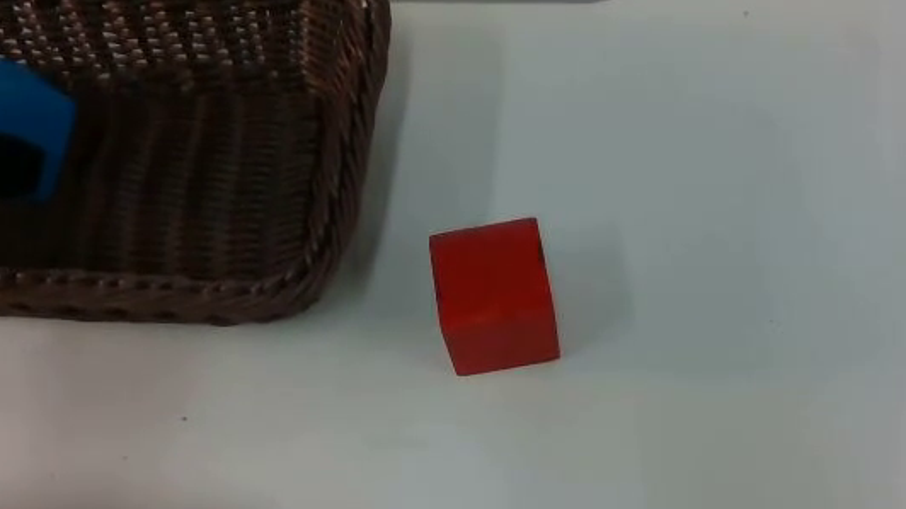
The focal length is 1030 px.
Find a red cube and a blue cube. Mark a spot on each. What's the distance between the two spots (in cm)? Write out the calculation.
Red cube: at (494, 298), depth ≈ 44.3 cm
Blue cube: at (33, 111), depth ≈ 47.5 cm
Offset across the image ≈ 22.8 cm
Depth offset = 47.5 - 44.3 = 3.2 cm
Distance = √(offset across the image² + depth offset²) = √(22.8² + 3.2²) = 23.0 cm
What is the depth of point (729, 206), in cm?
51.1
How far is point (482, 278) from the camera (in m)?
0.447
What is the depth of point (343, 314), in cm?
50.4
